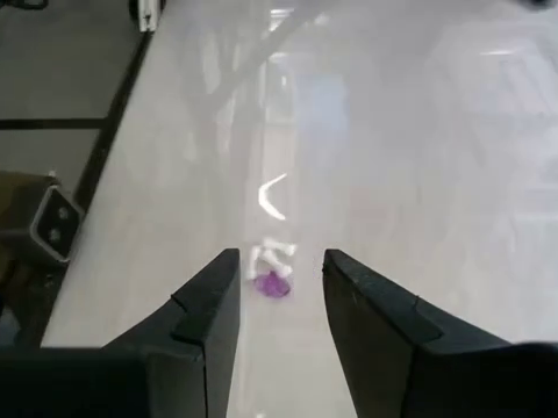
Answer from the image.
**Question:** Seen from the camera, which is farther off, the spot at pixel [69, 80] or the purple trinket seen at [272, 286]? Format: JSON
**Answer:** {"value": "spot at pixel [69, 80]"}

**Question:** What distance separates the spot at pixel [403, 398] from the camera? Give it in cm. No need to be exact. Format: JSON
**Answer:** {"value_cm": 7}

**Question:** At what distance from the camera does the spot at pixel [121, 94] appear? Give it in cm. No need to be exact. Format: JSON
**Answer:** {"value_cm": 38}

